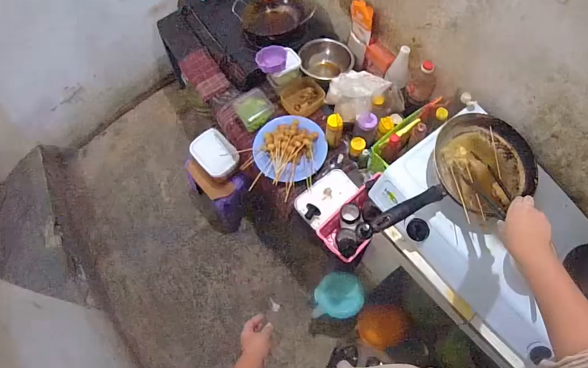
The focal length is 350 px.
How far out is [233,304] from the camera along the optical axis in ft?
4.539

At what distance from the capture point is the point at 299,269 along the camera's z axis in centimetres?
144.0

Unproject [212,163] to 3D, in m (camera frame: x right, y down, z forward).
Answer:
(-0.311, -0.074, 1.270)

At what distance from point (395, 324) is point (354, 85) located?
2.949 ft

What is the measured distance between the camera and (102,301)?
4.373 ft

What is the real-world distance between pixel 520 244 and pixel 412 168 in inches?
14.18

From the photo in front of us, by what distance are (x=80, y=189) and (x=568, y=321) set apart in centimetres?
208.0

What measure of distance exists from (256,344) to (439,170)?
0.523 m

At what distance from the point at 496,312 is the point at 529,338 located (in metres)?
0.108

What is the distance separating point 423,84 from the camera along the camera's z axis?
984 mm

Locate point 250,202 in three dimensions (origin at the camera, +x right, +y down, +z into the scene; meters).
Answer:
(-0.197, 0.082, 1.552)

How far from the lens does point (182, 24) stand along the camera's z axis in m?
1.437

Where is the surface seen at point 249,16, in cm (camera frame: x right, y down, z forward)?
(-21.3, -64.3, 124.5)

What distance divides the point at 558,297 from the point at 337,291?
83.0 cm

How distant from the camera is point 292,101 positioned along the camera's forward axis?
1.141 m

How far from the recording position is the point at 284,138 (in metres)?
1.068

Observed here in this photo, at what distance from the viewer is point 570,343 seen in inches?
11.99

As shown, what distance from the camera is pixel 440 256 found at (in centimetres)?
69.0
